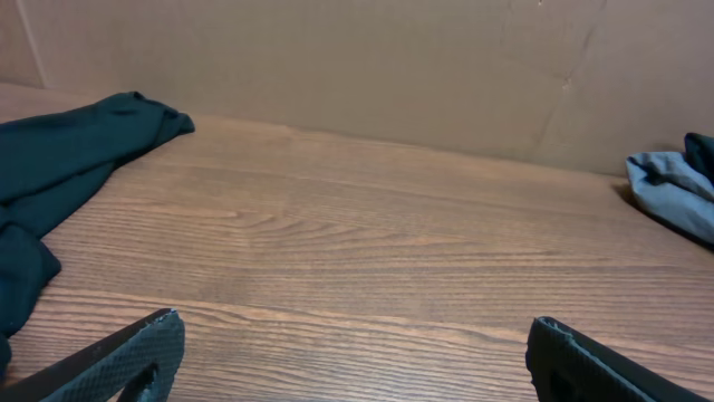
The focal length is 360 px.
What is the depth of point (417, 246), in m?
0.39
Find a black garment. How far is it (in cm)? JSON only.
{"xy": [65, 149], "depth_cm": 38.1}
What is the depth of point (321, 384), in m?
0.24
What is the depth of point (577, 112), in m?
0.62
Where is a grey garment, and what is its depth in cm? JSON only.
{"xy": [673, 190], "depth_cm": 53.6}
